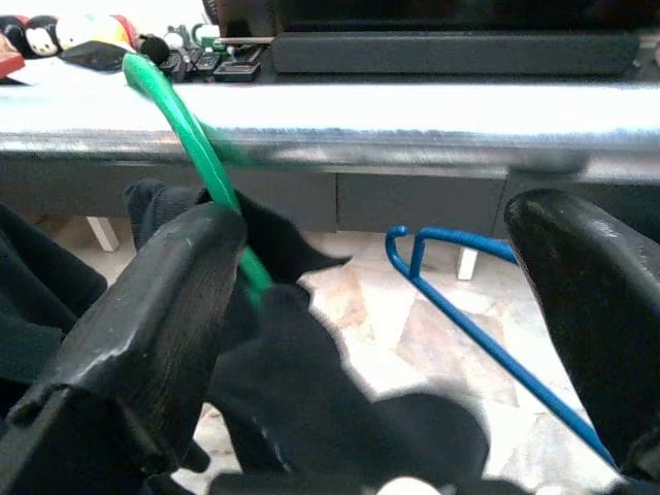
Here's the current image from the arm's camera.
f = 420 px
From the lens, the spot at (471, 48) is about 34 in away.
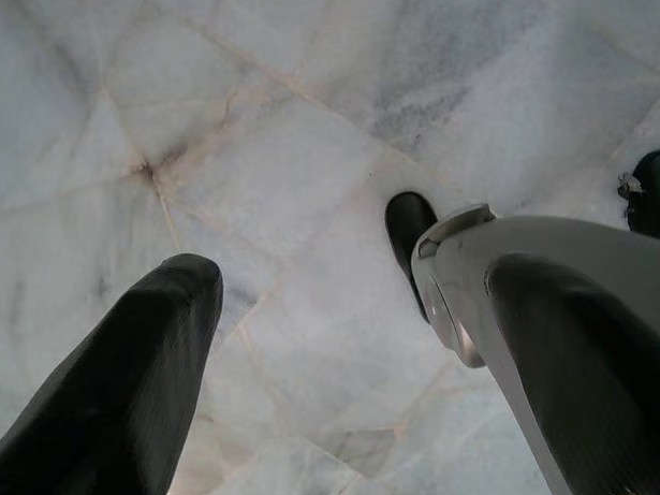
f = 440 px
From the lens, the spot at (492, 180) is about 23 in away.
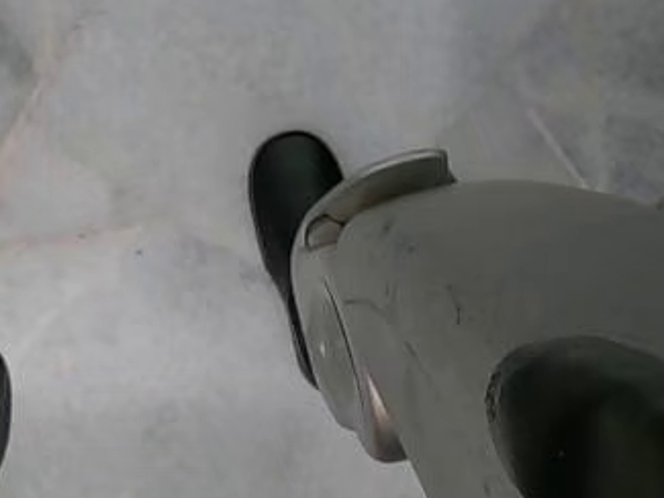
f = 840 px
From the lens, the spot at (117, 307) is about 24 in away.
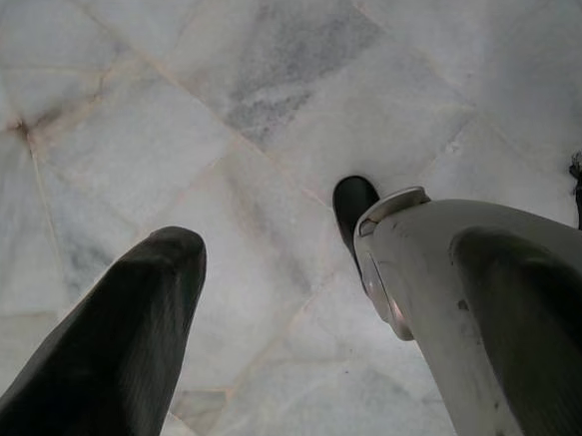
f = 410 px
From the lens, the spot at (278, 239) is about 25 in away.
